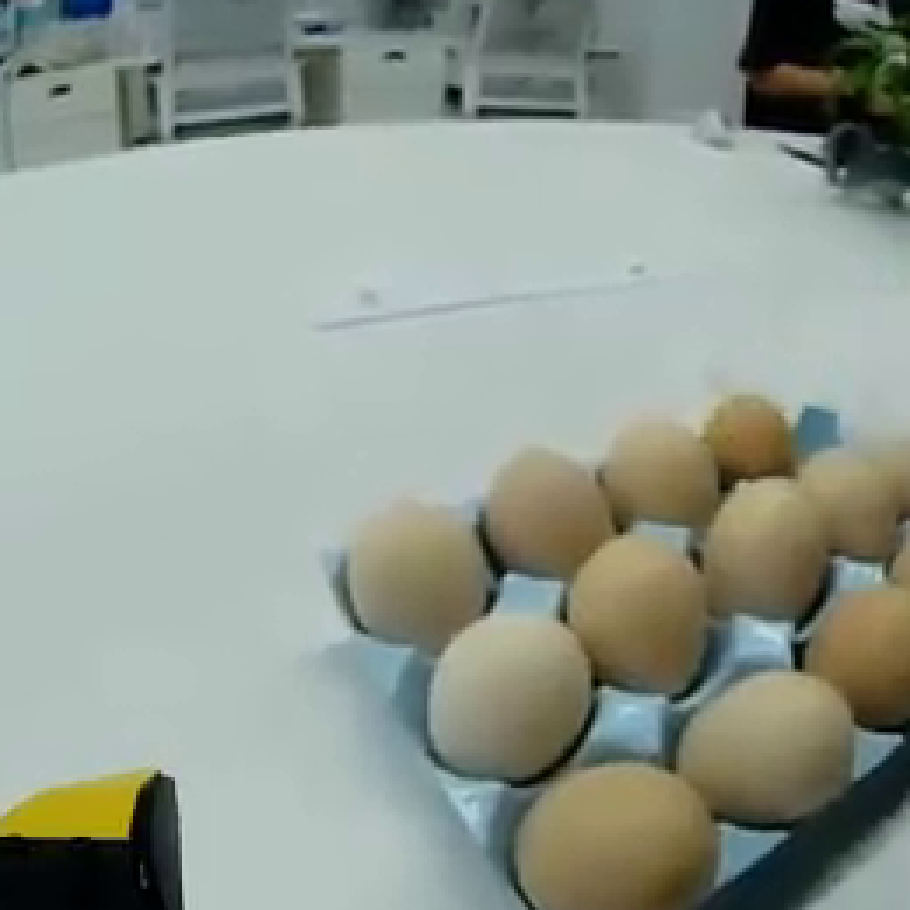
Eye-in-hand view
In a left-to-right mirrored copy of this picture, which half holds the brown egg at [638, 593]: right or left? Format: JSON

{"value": "left"}

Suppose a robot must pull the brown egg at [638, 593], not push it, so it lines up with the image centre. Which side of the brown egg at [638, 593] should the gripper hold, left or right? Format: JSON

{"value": "left"}

